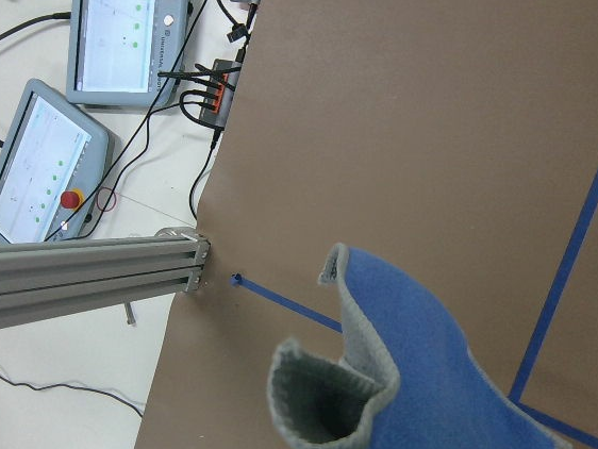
<question>is point <255, 148> closer than 0.77 m to the camera
Write 1 for yes and 0 for no.</question>
<answer>1</answer>
<question>is point <586, 432> closer than 0.8 m to the camera
Write 1 for yes and 0 for no.</question>
<answer>1</answer>
<question>is point <425, 376> closer than 0.48 m to the camera
Write 1 for yes and 0 for no.</question>
<answer>1</answer>
<question>is point <160, 113> closer than 0.4 m to the camera
Write 1 for yes and 0 for no.</question>
<answer>0</answer>
<question>is point <384, 112> closer than 0.8 m to the camera
Write 1 for yes and 0 for no.</question>
<answer>1</answer>
<question>is point <46, 311> closer than 0.3 m to the camera
Write 1 for yes and 0 for no.</question>
<answer>0</answer>
<question>Between point <586, 432> and point <160, 113>, what's the distance, in meters? Just the number.</question>
<answer>0.681</answer>
